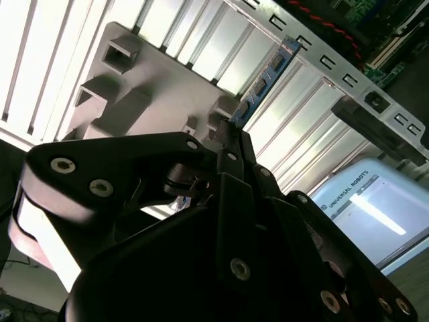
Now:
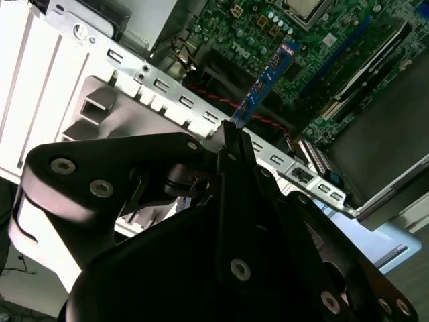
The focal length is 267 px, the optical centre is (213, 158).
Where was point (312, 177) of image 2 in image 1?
[388, 104]
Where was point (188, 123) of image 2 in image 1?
[216, 79]
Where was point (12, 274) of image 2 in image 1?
[14, 268]
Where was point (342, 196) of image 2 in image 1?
[421, 130]
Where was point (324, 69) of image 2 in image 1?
[376, 7]
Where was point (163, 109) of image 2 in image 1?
[191, 63]
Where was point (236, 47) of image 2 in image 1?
out of view
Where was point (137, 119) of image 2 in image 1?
[162, 75]
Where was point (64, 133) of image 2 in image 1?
[82, 85]
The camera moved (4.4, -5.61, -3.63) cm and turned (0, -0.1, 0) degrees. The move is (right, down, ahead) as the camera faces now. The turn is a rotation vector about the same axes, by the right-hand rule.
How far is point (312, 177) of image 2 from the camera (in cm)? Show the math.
Same point in image 1: (388, 104)
Lens distortion: small
Without the rotation = (388, 104) rotated by (0, 0.1, 0) degrees = (389, 104)
Disparity in x = 389 − 312 = 77 px
Pixels from centre = 389 − 213 = 176 px
Depth = (focal length × move right − pixels from centre × move ahead) / disparity = (267 × 4.4 − 176 × (-3.63)) / 77 = (1174.8 − (-638.88)) / 77 = 1813.68 / 77 = 23.6 cm
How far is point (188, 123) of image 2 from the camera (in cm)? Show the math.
Same point in image 1: (216, 79)
Lens distortion: small
Without the rotation = (216, 79) rotated by (0, 0.1, 0) degrees = (216, 79)
Disparity in y = 79 − 123 = -44 px
Pixels from centre = 79 − 158 = -79 px
Depth = (focal length × move down − pixels from centre × move ahead) / disparity = (267 × (-5.61) − (-79) × (-3.63)) / (-44) = (-1497.87 − 286.77) / (-44) = -1784.64 / (-44) = 40.6 cm
